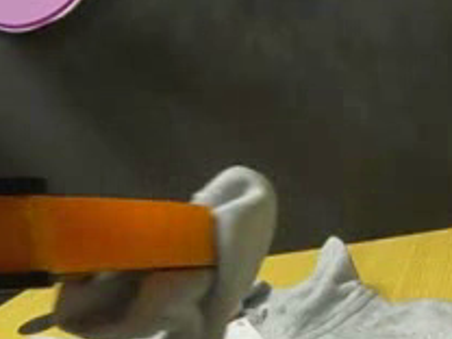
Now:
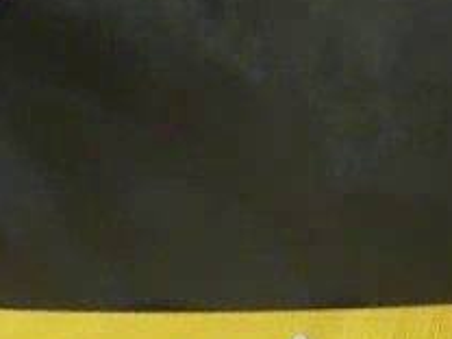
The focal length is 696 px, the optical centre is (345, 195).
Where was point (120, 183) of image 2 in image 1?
[189, 152]
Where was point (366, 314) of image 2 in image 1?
[393, 240]
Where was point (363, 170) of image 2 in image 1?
[379, 121]
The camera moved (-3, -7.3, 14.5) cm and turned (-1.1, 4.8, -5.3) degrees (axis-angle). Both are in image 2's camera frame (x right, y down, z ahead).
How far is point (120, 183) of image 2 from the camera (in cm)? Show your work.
Same point in image 1: (189, 152)
Lens distortion: too large to triangulate
Depth by eye ≈ 57.9 cm
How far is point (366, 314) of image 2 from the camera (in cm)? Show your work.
Same point in image 1: (393, 240)
Lens distortion: too large to triangulate
Depth by eye ≈ 56.0 cm
